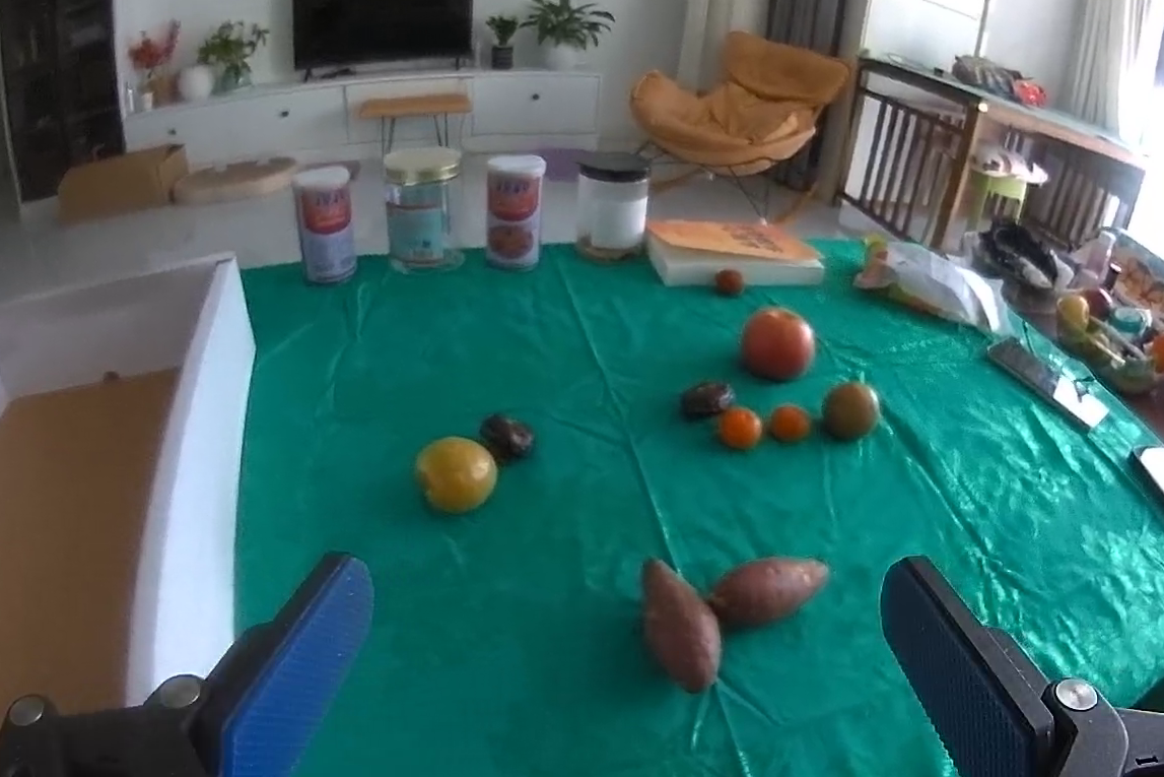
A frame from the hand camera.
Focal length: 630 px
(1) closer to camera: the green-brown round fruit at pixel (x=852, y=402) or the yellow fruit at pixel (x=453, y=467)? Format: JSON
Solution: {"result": "yellow fruit"}
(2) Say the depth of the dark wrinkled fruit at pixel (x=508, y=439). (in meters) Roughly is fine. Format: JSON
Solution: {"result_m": 0.43}
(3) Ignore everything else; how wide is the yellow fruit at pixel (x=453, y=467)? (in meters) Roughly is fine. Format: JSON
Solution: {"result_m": 0.05}
